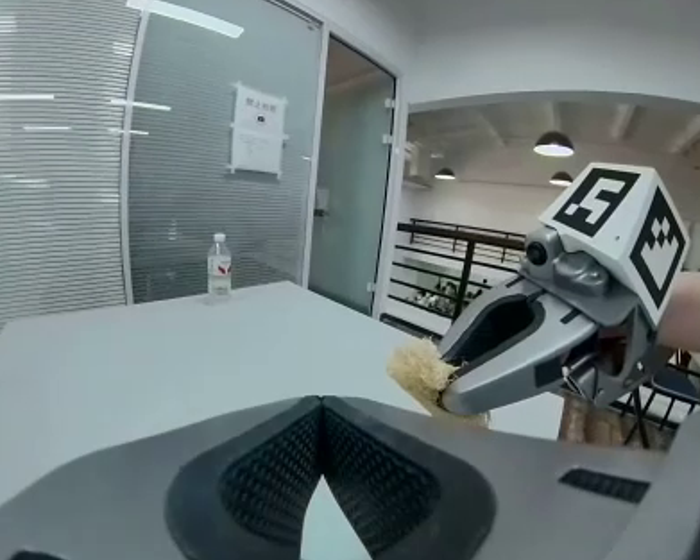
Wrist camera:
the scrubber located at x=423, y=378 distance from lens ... 0.16 m
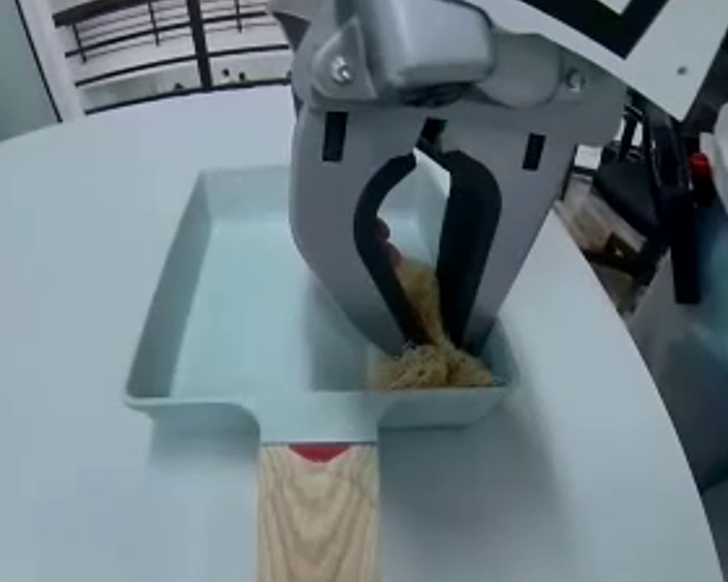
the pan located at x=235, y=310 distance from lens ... 0.22 m
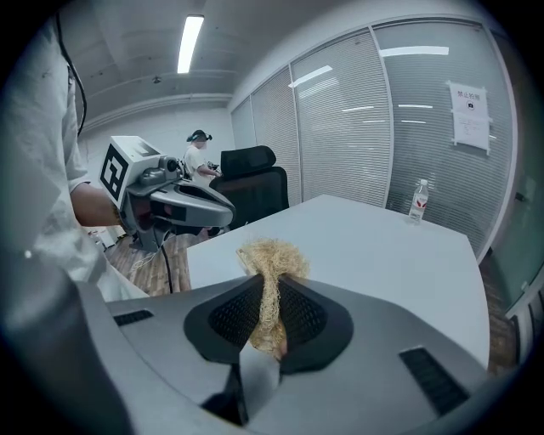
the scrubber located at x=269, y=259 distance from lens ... 0.11 m
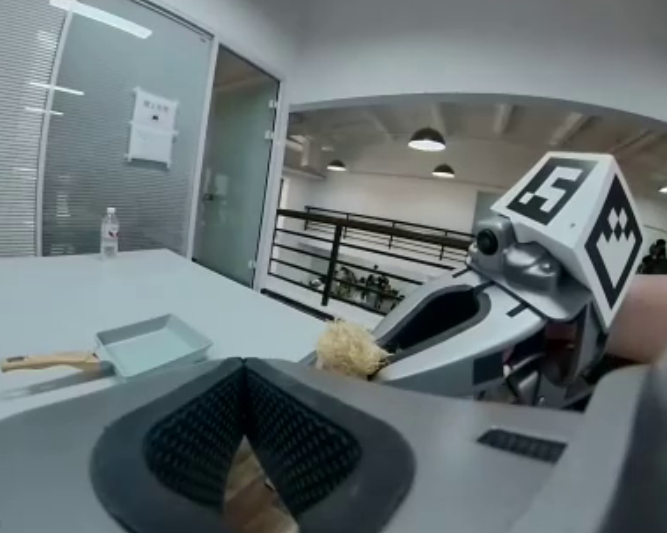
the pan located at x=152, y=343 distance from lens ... 0.43 m
